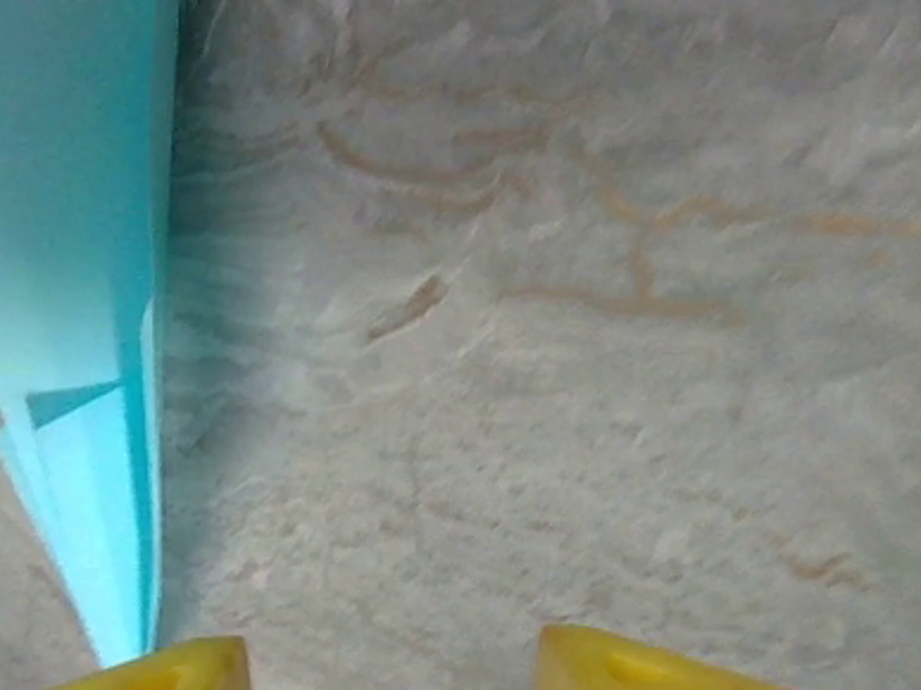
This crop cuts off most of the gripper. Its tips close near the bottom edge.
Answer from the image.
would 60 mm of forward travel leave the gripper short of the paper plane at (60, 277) yes
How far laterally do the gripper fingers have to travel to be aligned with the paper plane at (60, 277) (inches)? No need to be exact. left: 3
